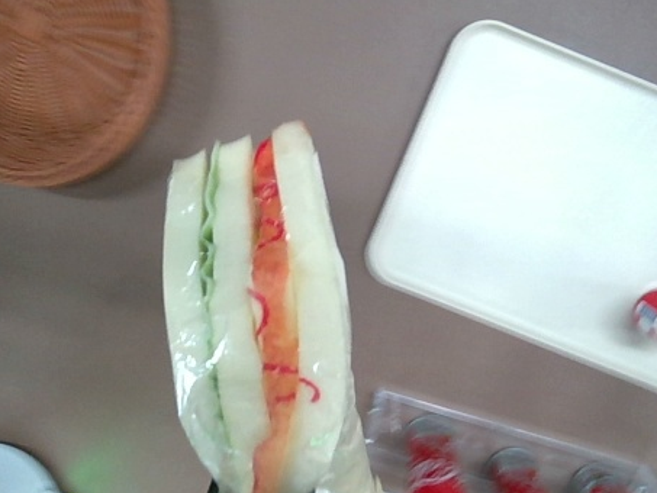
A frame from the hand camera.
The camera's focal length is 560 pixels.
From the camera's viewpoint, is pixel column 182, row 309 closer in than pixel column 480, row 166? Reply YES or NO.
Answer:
YES
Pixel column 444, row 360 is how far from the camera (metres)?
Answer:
0.59 metres
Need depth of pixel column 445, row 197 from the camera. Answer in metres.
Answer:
0.55 metres
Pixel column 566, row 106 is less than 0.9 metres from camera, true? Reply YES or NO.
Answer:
YES
